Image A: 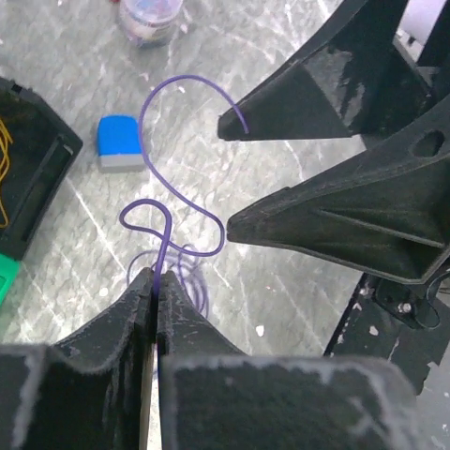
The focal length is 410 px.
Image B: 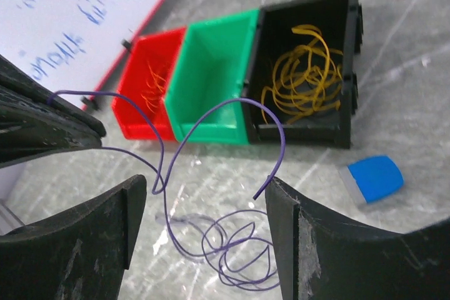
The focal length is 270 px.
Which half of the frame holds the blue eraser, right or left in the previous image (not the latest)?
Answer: Left.
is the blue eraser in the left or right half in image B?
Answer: Right.
